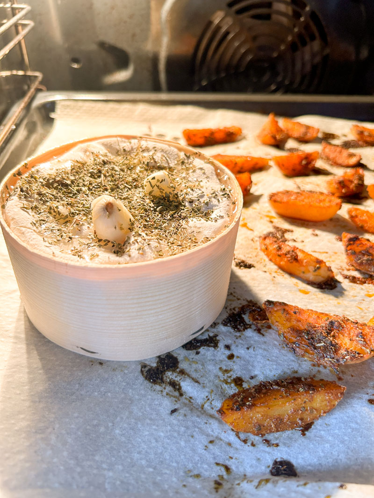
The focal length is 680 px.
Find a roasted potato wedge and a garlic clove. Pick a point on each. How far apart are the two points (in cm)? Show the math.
Roasted potato wedge: at (280, 405), depth ≈ 32.1 cm
Garlic clove: at (111, 219), depth ≈ 32.3 cm
Gap in the image plane ≈ 12.0 cm
Depth gap = 32.3 − 32.1 = 0.2 cm
Total distance = √(gap in the image plane² + depth gap²) = √(12.0² + 0.2²) = 12.0 cm
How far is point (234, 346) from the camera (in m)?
0.359
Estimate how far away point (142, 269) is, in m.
0.308
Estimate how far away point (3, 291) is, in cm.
39.0
